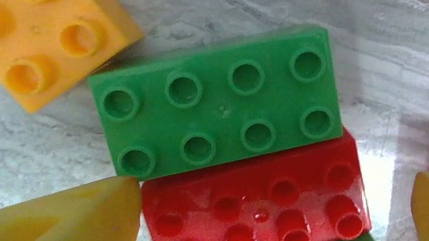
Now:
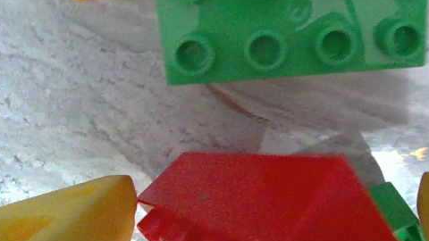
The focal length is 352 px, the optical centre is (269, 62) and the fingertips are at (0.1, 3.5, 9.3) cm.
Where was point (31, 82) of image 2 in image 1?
[4, 170]
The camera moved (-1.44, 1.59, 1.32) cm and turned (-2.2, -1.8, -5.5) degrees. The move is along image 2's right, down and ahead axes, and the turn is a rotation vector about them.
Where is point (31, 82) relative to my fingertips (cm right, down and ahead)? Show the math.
Same point in image 1: (4, 170)
Lens distortion: small
Corrected for the turn = (4, 170) rotated by (2.2, 1.8, 5.5) degrees = (15, 129)
Disparity in y = 129 - 82 = 47 px
Pixels from centre = 129 - 62 = 67 px
Depth = (focal length · move down - pixels from centre · move ahead) / disparity = (352 · 1.59 - 67 · 1.32) / 47 = (559.68 - 88.44) / 47 = 471.24 / 47 = 10.0 cm
Right of the camera = (x - centre x) · depth / focal length = (31 - 269) · 10.0 / 352 = -6.8 cm
Down from the camera = (y - centre y) · depth / focal length = (82 - 62) · 10.0 / 352 = 0.6 cm
Offset = (right, down, depth) - fingertips = (-6.8, 0.6, 10.0) - (0.1, 3.5, 9.3) = (-6.9, -2.9, 0.7) cm
If I closed now, would that point be between the fingertips? no
